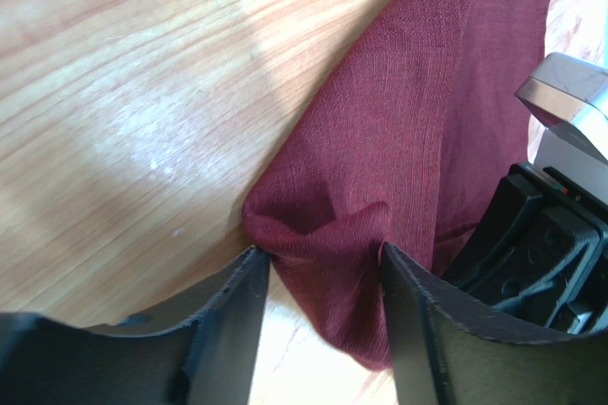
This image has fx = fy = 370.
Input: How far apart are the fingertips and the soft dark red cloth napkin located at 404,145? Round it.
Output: ~8 centimetres
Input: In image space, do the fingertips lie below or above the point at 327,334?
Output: above
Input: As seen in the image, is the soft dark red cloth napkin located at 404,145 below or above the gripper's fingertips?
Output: above
